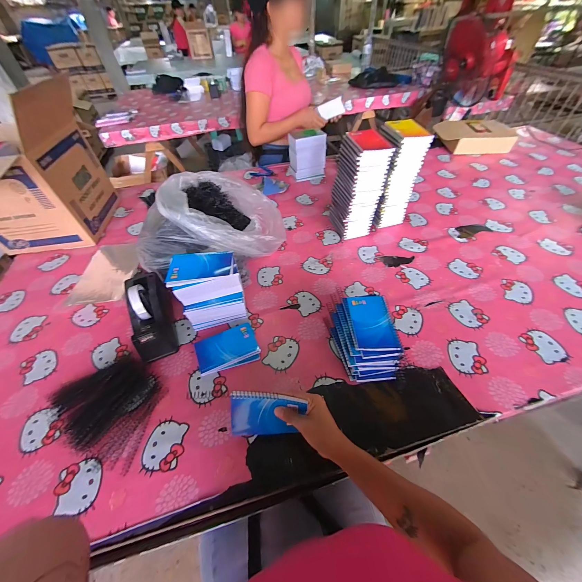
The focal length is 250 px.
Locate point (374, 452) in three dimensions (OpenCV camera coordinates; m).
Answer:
(0.152, 0.294, 0.461)

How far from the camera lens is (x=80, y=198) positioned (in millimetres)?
862

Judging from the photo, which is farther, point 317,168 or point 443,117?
point 443,117

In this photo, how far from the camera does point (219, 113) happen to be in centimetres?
216.0

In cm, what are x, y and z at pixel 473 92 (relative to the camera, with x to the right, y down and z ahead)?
(124.6, -135.2, 173.6)

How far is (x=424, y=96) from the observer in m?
2.13

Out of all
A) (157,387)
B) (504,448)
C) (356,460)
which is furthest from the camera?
(504,448)

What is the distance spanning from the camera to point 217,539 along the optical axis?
54.2 cm

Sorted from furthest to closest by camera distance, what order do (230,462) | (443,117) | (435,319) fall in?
(443,117) → (435,319) → (230,462)

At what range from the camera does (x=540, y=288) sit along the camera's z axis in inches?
27.70

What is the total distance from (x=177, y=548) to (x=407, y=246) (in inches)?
58.50

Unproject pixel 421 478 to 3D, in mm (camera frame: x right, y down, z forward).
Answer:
(658, 946, 1283)

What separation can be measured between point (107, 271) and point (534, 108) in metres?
2.41

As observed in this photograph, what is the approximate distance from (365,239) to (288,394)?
59.5 centimetres

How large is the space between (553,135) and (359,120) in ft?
4.51

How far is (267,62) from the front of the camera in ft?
3.39

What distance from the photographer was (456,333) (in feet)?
2.02

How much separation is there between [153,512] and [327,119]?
4.762 feet

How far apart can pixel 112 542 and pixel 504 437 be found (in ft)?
5.56

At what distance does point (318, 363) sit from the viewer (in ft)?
1.89

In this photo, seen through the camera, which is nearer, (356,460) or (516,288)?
(356,460)

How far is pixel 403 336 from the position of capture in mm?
613
